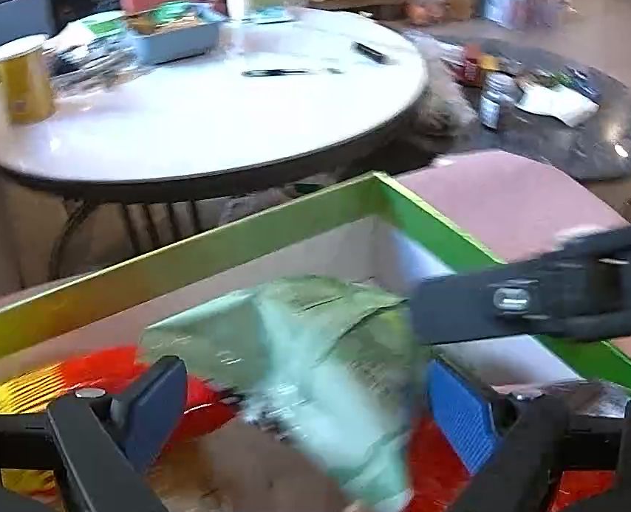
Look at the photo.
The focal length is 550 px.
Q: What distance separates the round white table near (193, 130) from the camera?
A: 66.6 cm
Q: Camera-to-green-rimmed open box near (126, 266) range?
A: 21.1 cm
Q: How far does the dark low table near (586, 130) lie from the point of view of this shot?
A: 84.8 cm
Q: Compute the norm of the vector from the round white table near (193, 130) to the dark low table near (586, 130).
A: 64.0 cm
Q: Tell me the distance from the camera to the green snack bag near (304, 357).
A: 13.6 cm
